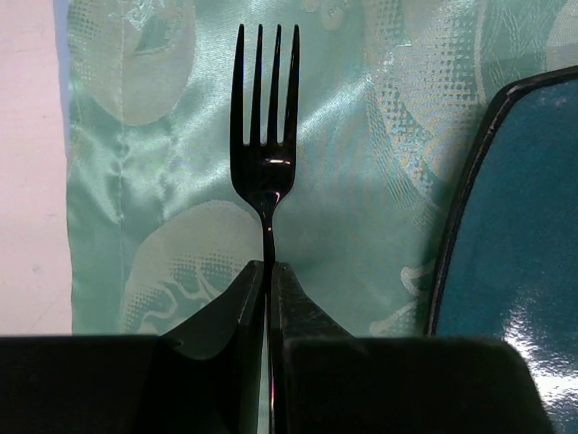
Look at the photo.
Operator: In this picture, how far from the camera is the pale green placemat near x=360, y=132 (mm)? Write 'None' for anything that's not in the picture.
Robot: 140
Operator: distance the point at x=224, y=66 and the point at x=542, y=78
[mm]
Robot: 111
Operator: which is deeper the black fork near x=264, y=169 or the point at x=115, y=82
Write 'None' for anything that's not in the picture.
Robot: point at x=115, y=82
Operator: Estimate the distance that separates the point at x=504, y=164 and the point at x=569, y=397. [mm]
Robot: 76
